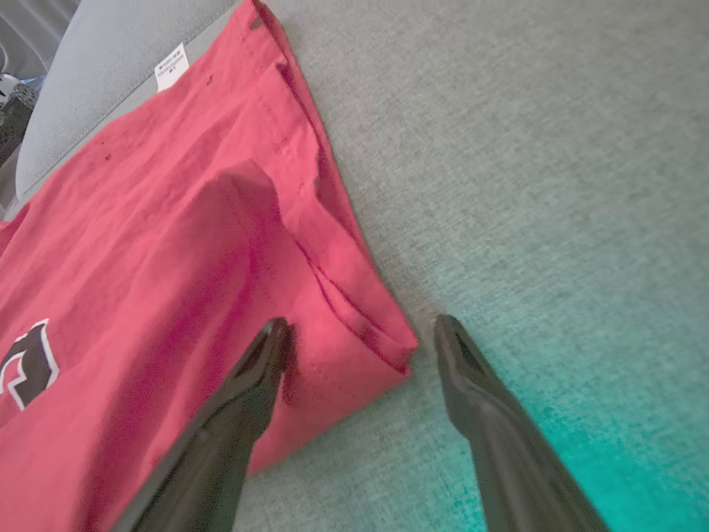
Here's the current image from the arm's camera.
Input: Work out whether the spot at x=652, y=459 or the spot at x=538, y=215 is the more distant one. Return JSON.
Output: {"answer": "spot at x=538, y=215"}
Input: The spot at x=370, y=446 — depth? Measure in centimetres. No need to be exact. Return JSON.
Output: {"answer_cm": 10}
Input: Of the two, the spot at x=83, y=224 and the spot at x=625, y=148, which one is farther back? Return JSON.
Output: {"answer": "spot at x=83, y=224"}
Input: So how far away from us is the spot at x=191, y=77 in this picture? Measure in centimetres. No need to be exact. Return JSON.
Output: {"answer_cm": 21}
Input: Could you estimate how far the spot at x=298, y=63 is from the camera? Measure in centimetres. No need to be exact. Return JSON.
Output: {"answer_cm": 19}
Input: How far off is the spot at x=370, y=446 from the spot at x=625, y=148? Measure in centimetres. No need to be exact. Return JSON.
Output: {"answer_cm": 11}
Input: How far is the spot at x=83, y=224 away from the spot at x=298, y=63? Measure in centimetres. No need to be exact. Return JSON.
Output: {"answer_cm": 14}
